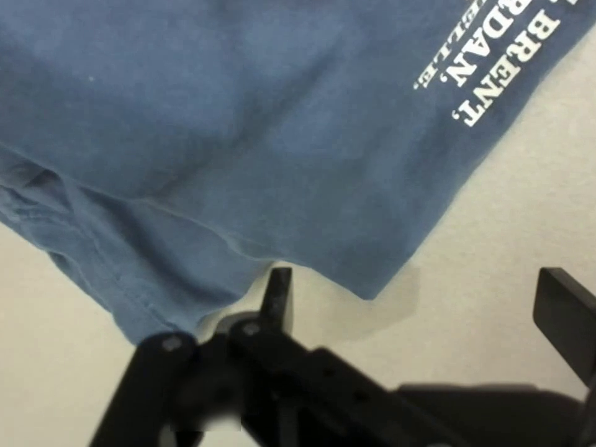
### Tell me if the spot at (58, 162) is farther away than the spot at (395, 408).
yep

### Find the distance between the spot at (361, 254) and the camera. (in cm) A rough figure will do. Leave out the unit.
22

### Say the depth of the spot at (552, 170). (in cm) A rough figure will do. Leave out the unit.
22

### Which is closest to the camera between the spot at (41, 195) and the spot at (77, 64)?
spot at (77, 64)

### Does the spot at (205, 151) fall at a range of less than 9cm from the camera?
nope

